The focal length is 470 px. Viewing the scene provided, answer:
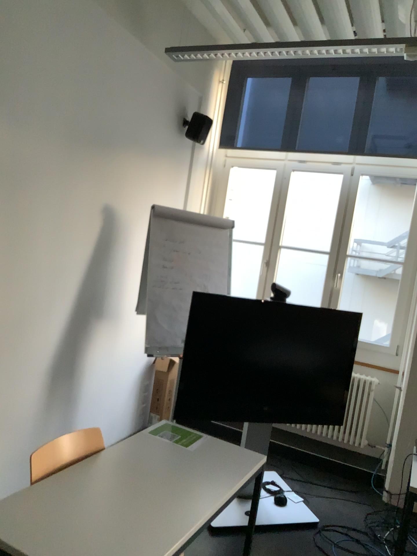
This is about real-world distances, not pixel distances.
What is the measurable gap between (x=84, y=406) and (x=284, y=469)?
1.68 meters

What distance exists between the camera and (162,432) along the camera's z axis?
7.68ft

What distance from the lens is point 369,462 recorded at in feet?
12.6

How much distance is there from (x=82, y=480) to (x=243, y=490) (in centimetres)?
82

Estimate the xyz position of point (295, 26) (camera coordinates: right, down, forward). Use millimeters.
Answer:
(656, -1840, 3484)

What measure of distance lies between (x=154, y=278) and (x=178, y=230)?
415 mm

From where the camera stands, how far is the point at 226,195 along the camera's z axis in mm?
4816

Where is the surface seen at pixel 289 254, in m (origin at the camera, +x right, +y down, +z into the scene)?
(0.78, -0.17, 4.46)

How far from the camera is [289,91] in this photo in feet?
14.6

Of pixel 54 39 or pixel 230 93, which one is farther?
pixel 230 93

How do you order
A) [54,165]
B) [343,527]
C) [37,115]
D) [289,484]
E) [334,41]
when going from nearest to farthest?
1. [37,115]
2. [54,165]
3. [334,41]
4. [343,527]
5. [289,484]

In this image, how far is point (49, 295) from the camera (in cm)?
284

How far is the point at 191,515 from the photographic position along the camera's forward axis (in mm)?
1650

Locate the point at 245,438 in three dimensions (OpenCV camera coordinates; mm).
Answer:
(252, 1115, 3111)

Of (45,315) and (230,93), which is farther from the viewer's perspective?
(230,93)

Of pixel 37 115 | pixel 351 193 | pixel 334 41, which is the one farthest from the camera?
pixel 351 193

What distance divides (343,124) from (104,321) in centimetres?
258

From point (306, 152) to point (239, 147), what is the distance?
0.72 metres

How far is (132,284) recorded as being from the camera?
143 inches

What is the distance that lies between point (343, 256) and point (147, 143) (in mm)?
2001

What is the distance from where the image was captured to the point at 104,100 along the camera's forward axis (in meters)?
3.01

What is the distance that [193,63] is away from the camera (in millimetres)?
3533

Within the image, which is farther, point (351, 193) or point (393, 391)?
point (351, 193)
